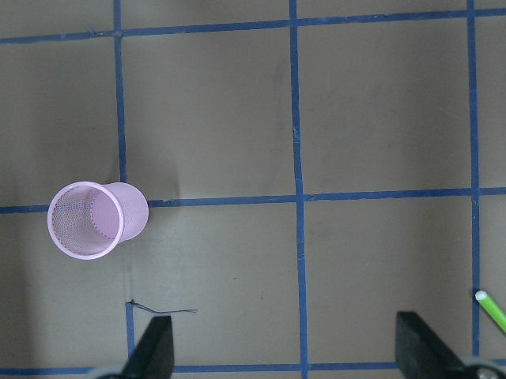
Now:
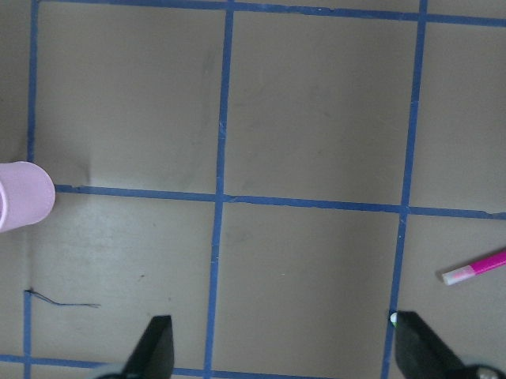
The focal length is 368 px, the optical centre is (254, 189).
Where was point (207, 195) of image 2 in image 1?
[288, 196]
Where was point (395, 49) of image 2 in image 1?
[449, 44]
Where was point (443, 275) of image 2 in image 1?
out of view
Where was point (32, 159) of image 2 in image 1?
[125, 180]
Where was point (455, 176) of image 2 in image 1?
out of view
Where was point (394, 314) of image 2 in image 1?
[479, 292]
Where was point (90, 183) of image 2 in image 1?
[179, 196]
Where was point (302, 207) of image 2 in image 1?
[378, 198]
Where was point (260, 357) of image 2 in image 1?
[352, 346]
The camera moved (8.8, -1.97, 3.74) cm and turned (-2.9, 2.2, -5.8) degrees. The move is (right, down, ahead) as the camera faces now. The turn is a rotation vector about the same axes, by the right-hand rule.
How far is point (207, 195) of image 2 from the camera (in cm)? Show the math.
Same point in image 1: (288, 196)
Lens distortion: small
With the camera's turn undone = (288, 196) rotated by (2.9, -2.2, 5.8) degrees = (274, 180)
Shift in x = 274 - 207 = 67 px
Pixels from centre = 274 - 254 = 20 px
Depth = (focal length * move right - pixels from centre * move ahead) / shift = (368 * 8.8 - 20 * 3.74) / 67 = (3238.4 - 74.8) / 67 = 3163.6 / 67 = 47.2 cm
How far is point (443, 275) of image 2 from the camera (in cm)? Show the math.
Same point in image 1: out of view, so can't triangulate
Depth ~ 47.7 cm
